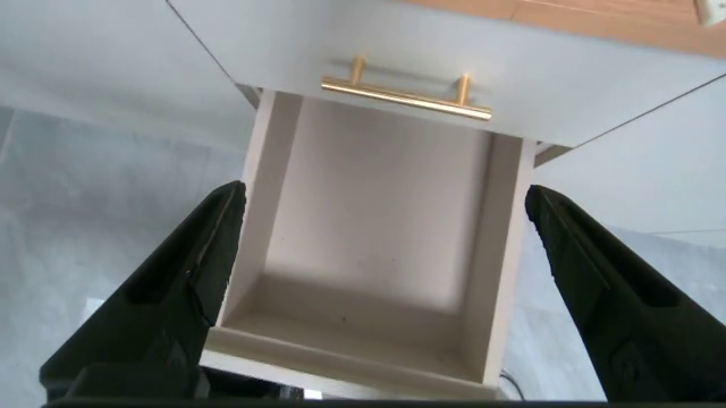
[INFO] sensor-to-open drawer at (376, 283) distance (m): 0.580
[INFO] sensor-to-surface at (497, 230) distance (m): 0.471
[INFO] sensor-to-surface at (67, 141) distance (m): 1.008
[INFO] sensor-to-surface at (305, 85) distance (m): 0.368
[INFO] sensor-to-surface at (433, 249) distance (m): 0.568
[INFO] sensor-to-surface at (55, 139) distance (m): 1.010
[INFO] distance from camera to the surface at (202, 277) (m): 0.091
